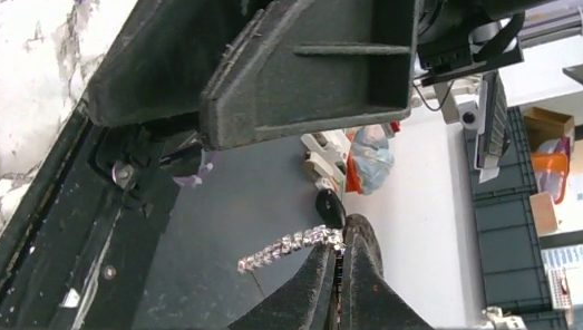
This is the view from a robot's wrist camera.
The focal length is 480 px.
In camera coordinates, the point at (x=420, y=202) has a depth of 274 centimetres.
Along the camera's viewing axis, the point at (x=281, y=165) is 85 centimetres out.
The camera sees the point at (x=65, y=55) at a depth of 49 centimetres.
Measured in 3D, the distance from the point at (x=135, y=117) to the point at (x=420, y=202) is 271 centimetres.
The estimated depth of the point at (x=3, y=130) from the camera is 42 centimetres.
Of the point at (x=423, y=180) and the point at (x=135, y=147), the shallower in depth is the point at (x=135, y=147).
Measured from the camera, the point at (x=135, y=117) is 16 centimetres away.
